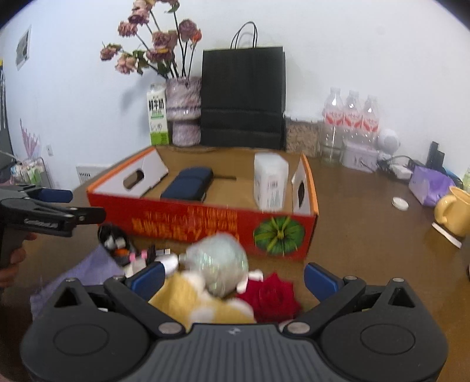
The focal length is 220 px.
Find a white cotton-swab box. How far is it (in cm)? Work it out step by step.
Position in the image: (270, 185)
Endpoints: (253, 181), (287, 182)
Apparent size = √((287 - 253)² + (182 - 181)²) = 34 px
Physical size ≈ 5.7 cm
Distance = focal length × physical size / apparent size = 220 × 5.7 / 34 = 36.9 cm
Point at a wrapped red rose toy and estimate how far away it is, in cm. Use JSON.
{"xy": [272, 299], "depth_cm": 18.6}
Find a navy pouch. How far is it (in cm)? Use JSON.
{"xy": [189, 185], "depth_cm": 38.7}
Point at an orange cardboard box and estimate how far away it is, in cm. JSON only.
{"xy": [205, 223], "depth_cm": 26.1}
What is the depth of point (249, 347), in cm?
4.9
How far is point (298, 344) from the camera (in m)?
0.05
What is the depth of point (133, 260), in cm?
23.9
